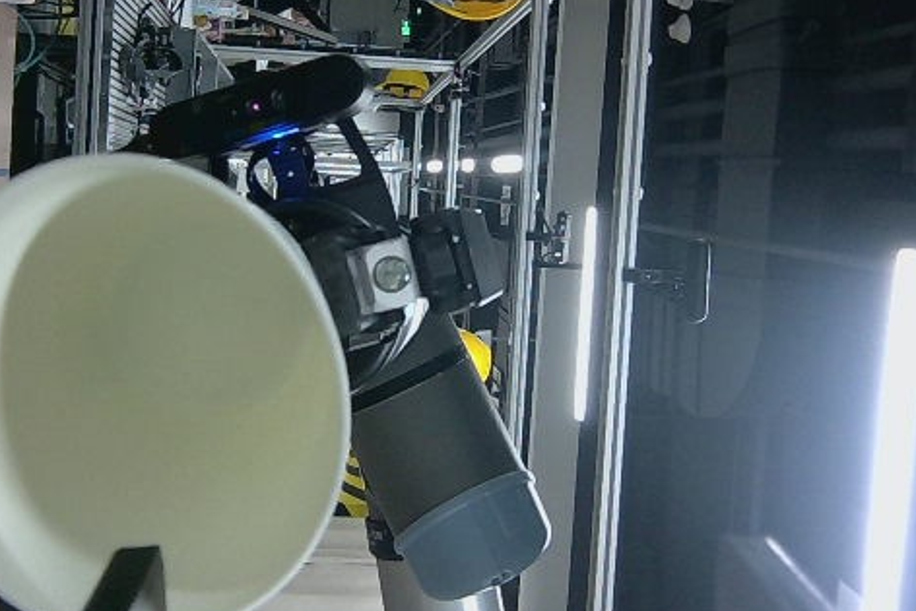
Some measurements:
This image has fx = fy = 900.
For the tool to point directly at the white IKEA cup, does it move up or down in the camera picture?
up
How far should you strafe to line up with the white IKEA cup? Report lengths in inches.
left: 2.6 in
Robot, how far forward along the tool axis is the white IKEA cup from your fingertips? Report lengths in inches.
1.5 in
